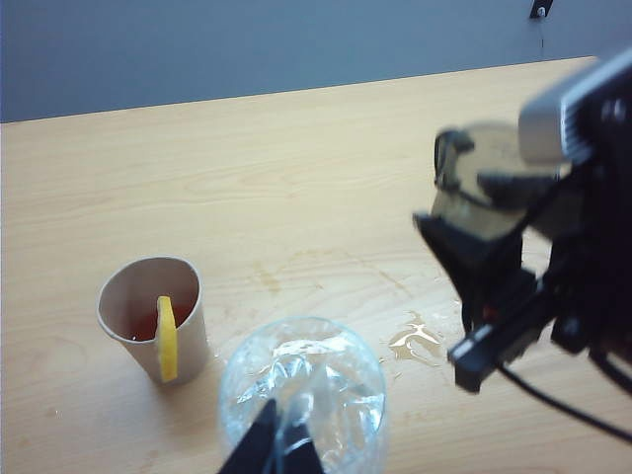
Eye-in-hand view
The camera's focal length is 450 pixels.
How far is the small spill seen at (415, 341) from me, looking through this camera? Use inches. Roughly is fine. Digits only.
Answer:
16
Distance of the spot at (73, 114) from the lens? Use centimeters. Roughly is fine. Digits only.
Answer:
149
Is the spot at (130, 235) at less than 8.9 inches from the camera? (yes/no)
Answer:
no
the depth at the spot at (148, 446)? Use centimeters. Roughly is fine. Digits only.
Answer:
35
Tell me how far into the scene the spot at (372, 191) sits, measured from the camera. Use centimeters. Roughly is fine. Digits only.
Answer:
55
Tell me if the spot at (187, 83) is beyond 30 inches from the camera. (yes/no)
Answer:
yes
